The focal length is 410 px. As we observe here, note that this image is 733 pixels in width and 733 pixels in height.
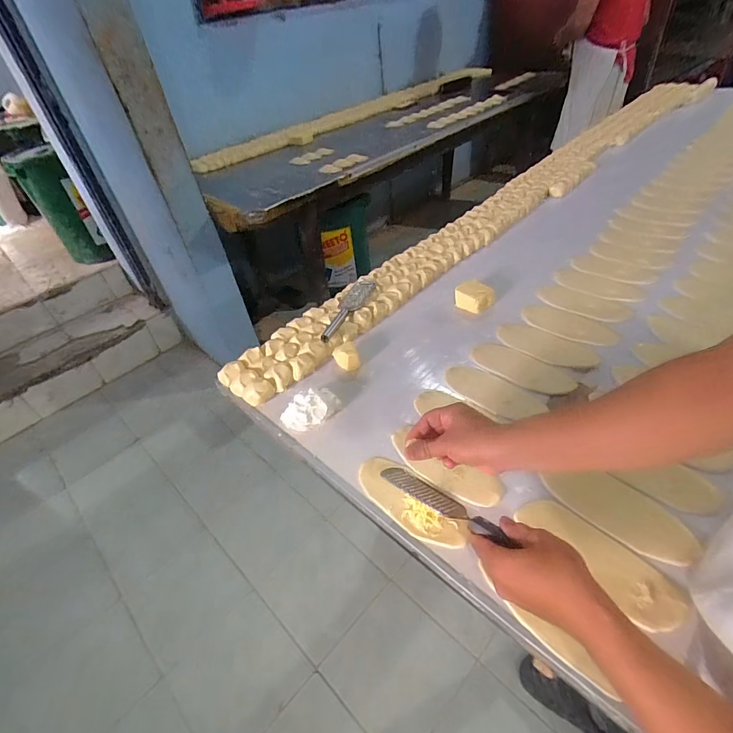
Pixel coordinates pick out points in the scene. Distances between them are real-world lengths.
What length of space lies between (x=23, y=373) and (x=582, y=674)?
7.764ft

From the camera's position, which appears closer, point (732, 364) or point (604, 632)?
point (604, 632)

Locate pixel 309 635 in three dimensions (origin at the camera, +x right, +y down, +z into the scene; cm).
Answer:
(-16.6, 78.2, 118.9)

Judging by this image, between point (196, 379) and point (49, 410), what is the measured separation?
648mm

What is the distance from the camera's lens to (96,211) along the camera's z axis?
2001 millimetres

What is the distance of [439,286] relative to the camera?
3.200 feet

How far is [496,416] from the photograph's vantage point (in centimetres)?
67.5

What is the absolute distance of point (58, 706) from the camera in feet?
3.652

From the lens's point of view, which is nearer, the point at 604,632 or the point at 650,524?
the point at 604,632

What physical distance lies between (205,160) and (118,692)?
198.3cm

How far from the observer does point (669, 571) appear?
18.29 inches

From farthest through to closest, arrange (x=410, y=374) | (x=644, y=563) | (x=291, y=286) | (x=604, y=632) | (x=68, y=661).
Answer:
(x=291, y=286), (x=68, y=661), (x=410, y=374), (x=644, y=563), (x=604, y=632)

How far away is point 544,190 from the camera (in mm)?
1281

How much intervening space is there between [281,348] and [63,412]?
167.3 centimetres

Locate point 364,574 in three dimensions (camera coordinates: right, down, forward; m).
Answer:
(-0.007, 0.652, 1.286)

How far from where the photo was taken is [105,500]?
1.525 m

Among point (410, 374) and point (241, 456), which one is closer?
point (410, 374)

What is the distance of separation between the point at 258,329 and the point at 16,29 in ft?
4.648

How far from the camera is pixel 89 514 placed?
147.9cm

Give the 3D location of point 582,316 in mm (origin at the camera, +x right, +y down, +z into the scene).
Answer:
(432, -101, 818)

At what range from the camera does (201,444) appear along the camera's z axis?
1.720 metres

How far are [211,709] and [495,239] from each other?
146.1cm

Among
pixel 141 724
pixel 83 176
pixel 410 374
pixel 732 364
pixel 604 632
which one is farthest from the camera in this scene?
pixel 83 176
